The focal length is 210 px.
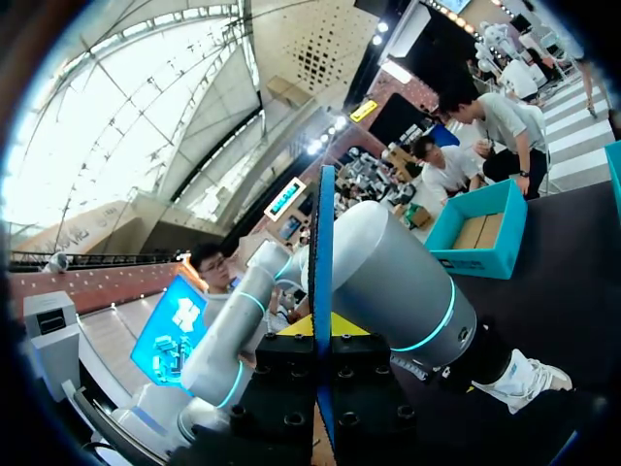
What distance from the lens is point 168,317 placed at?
111.0 centimetres

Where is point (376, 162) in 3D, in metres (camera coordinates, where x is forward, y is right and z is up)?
(4.247, 1.183, 1.706)

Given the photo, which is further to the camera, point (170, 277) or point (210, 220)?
point (210, 220)

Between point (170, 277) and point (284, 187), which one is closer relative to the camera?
point (170, 277)

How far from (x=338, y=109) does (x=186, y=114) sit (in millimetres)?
4808

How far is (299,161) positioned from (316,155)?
68.7cm

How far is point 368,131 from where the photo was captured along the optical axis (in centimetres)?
593.6

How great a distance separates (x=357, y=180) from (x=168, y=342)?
493.1 cm

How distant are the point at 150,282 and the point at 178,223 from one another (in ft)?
9.282

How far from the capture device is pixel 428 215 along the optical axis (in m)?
2.760

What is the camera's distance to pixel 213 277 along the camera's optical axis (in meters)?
1.003

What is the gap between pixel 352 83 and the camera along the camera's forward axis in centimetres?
522.8

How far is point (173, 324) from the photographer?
1.112m

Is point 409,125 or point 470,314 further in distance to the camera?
point 409,125

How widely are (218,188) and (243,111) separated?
266.5 centimetres

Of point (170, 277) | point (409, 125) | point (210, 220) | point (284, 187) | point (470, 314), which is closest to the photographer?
point (470, 314)

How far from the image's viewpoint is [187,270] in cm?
444.4

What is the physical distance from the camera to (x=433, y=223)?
2.611 meters

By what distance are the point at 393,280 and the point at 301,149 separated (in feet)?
25.258

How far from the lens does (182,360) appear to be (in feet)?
3.519

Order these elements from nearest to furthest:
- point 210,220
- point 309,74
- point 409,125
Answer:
point 309,74, point 409,125, point 210,220

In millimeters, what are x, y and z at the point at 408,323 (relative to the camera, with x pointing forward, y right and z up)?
(138, 64, -65)

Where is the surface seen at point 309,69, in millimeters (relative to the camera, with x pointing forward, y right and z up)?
(4623, -456, 5148)
